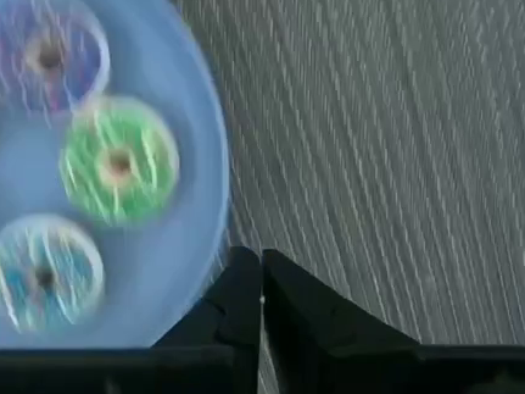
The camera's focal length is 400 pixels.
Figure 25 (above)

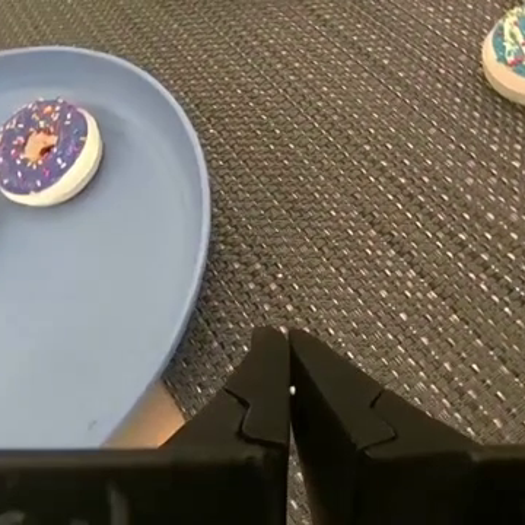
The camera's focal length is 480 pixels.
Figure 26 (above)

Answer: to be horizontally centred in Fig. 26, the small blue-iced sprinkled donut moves right.
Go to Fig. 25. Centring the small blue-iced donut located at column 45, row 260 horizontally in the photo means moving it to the right.
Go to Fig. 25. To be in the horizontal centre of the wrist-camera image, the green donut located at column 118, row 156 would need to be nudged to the right.
